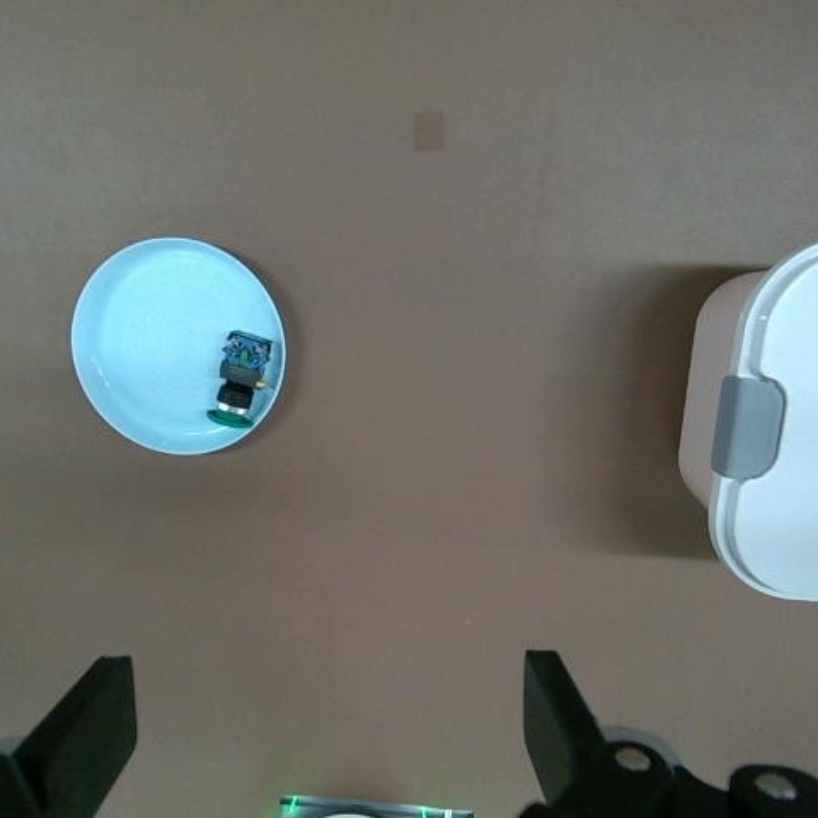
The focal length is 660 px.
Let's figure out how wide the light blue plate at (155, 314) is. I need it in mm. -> 184 mm
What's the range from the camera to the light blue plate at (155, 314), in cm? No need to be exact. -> 57 cm
